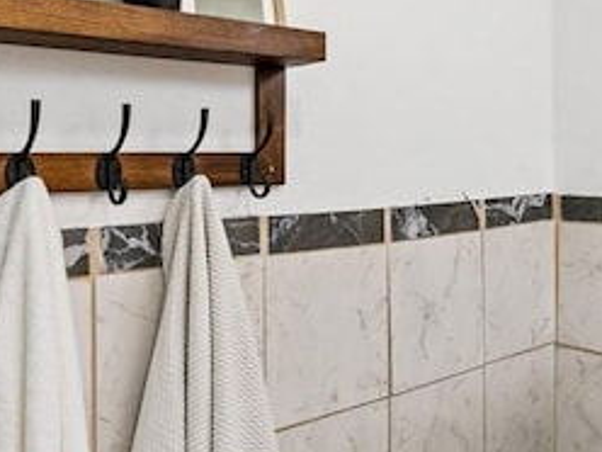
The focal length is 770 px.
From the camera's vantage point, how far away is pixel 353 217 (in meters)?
1.40

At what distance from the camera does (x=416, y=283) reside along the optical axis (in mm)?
1499

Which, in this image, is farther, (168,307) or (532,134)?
(532,134)

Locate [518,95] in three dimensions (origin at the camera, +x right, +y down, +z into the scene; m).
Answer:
(0.48, -0.29, 1.71)

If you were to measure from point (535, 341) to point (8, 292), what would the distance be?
1.24 m

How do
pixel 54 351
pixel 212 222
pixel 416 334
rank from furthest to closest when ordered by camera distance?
pixel 416 334 → pixel 212 222 → pixel 54 351

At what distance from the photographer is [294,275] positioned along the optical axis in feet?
4.31

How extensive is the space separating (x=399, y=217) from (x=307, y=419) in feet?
1.34

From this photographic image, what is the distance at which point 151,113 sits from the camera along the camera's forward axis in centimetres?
114

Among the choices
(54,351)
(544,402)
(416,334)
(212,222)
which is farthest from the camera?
(544,402)

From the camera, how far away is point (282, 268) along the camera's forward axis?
1.30 m

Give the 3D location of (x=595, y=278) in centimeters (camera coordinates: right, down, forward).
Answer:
(66, 11, 174)

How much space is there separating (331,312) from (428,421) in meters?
0.34

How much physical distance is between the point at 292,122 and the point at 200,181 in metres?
0.27

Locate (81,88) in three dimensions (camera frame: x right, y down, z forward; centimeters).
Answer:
(-31, -19, 107)

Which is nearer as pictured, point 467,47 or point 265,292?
point 265,292

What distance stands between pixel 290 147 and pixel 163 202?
0.26m

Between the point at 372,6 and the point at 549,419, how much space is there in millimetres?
1043

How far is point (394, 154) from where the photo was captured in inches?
57.5

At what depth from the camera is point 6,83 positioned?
1001 mm

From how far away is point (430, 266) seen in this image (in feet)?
5.00

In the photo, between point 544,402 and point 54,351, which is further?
point 544,402

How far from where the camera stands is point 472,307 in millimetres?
1609
